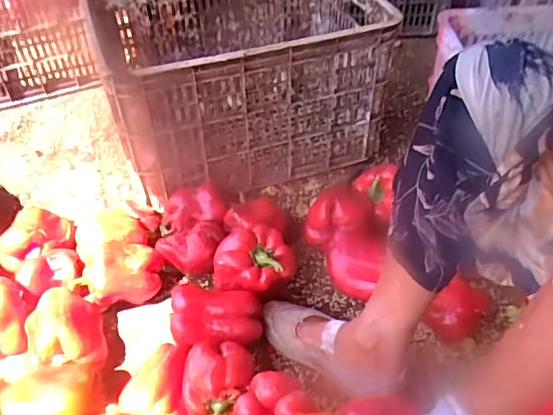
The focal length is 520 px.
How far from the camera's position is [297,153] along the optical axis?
3.460ft

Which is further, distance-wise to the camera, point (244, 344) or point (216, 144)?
point (216, 144)

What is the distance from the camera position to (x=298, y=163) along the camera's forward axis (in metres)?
1.069

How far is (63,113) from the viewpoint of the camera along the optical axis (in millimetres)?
1312

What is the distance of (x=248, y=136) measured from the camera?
0.990m

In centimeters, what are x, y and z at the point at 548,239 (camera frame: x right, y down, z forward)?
(24.1, 2.9, 46.6)

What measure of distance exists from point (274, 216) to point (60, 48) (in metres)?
0.781

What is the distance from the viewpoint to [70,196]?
1041 millimetres

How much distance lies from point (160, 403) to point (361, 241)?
0.404 meters

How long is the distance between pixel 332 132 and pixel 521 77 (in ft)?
1.962

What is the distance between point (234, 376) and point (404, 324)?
220 mm

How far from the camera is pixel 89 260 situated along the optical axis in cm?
83.1

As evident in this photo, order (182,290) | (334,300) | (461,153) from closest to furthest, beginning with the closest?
1. (461,153)
2. (182,290)
3. (334,300)

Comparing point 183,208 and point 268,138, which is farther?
point 268,138

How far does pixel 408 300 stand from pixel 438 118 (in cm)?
22.6

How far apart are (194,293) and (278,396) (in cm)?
19.7

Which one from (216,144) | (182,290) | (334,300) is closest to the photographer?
(182,290)

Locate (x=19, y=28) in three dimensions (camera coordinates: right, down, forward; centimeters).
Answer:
(-61.1, -42.3, 127.1)

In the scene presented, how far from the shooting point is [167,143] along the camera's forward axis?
0.930m

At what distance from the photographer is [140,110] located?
85.9cm

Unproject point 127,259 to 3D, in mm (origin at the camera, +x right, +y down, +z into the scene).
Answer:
(-230, 81, 799)

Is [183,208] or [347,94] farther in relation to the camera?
[347,94]

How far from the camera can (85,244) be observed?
0.857 metres
